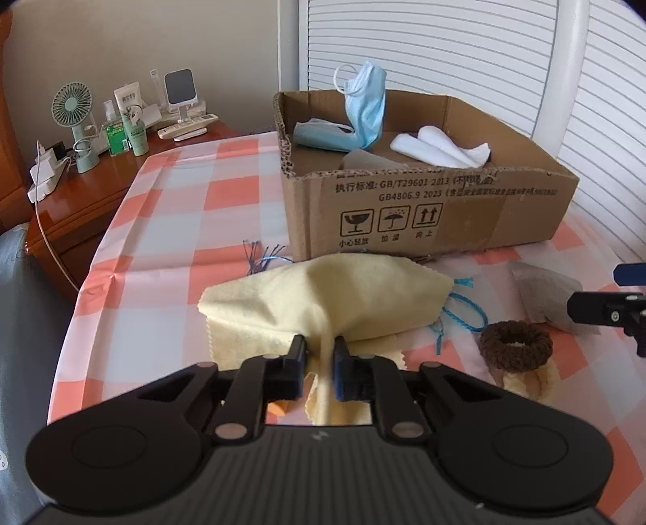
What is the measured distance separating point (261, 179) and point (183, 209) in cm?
8.9

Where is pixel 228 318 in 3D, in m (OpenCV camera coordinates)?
(-0.052, 0.026, 0.164)

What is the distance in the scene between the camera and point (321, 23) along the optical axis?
64.1 cm

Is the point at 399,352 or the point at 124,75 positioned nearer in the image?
the point at 399,352

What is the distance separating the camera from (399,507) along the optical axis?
0.038 m

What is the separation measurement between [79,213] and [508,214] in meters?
0.585

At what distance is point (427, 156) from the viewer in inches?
11.30

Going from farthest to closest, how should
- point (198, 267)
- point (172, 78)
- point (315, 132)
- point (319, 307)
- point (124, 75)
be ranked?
1. point (124, 75)
2. point (172, 78)
3. point (315, 132)
4. point (198, 267)
5. point (319, 307)

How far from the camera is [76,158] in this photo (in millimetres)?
470

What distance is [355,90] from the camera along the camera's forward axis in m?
0.262

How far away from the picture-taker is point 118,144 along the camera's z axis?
0.512 metres

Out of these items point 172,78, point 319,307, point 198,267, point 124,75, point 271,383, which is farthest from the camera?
point 124,75

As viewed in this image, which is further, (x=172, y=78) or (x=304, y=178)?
(x=172, y=78)

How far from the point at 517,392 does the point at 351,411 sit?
9.9 centimetres

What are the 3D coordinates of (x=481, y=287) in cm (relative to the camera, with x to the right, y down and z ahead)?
(12.2, 1.2, 20.3)

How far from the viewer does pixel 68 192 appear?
0.434m

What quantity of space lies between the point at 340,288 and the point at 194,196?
8.14 inches

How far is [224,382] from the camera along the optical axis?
3.41 inches

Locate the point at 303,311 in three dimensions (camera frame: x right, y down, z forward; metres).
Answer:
(-0.008, 0.019, 0.146)

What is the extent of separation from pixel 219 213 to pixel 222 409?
227mm

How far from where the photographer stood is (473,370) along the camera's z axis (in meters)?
0.158

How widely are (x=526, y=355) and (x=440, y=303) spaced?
6.7 cm

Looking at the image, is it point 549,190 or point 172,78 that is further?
point 172,78
